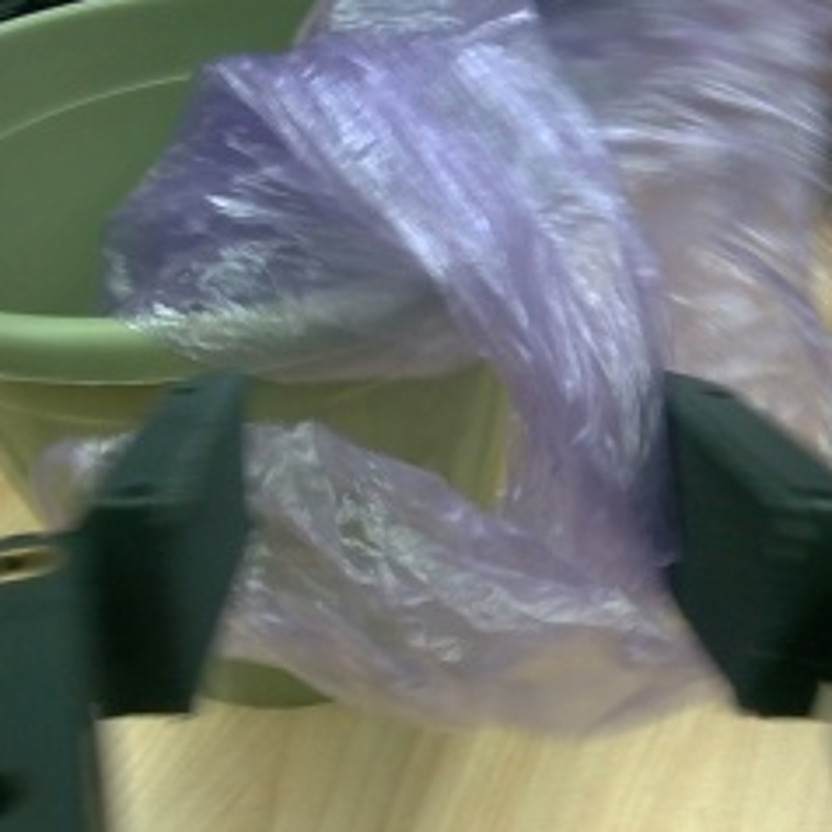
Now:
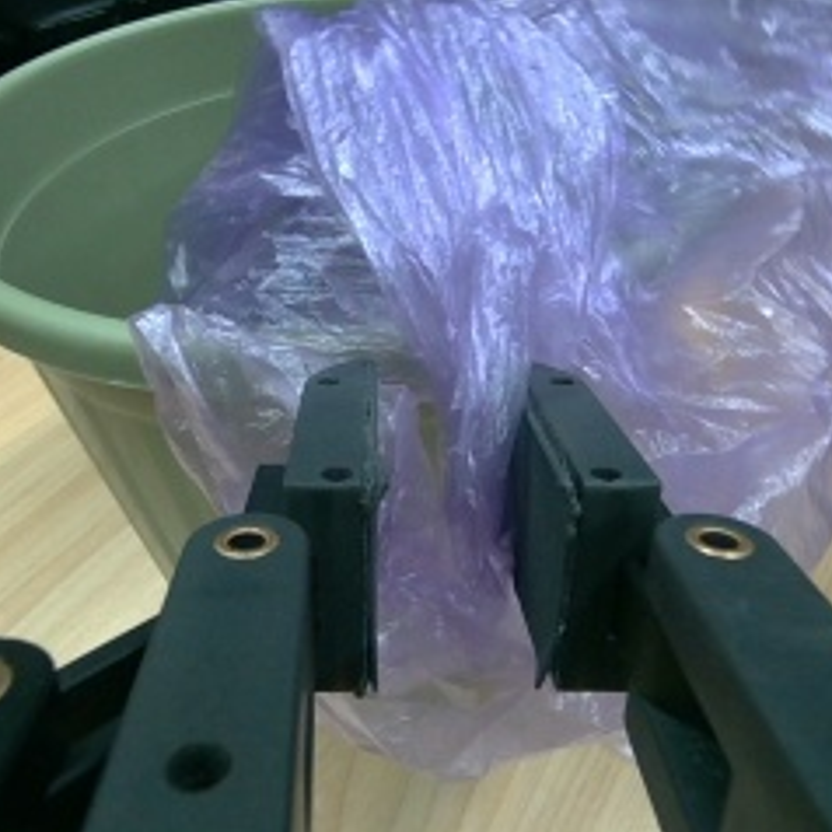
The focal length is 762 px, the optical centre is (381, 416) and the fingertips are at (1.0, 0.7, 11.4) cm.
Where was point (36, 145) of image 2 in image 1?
out of view
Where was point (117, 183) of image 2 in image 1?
[13, 181]
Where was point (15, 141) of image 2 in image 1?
out of view
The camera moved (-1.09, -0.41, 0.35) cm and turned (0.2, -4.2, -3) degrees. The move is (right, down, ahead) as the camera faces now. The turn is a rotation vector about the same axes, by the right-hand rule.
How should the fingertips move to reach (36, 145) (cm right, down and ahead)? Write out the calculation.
Match in image 1: out of view, so can't triangulate
Estimated depth ≈ 24.1 cm
Right of the camera ≈ -11.0 cm
Down from the camera ≈ -8.7 cm
From the fingertips = (right, down, depth) - fingertips = (-11.0, -8.7, 24.1) - (1.0, 0.7, 11.4) = (-12.0, -9.4, 12.7) cm
Would closing now pinch that exact spot? no
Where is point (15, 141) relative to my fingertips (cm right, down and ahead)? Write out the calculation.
Match in image 1: out of view, so can't triangulate
Estimated depth ≈ 23.2 cm
Right of the camera = (x - centre x) · depth / focal length = (15 - 381) · 23.2 / 762 = -11.1 cm
Down from the camera = (y - centre y) · depth / focal length = (141 - 416) · 23.2 / 762 = -8.4 cm
From the fingertips = (right, down, depth) - fingertips = (-11.1, -8.4, 23.2) - (1.0, 0.7, 11.4) = (-12.1, -9.1, 11.8) cm
Would closing now pinch that exact spot? no
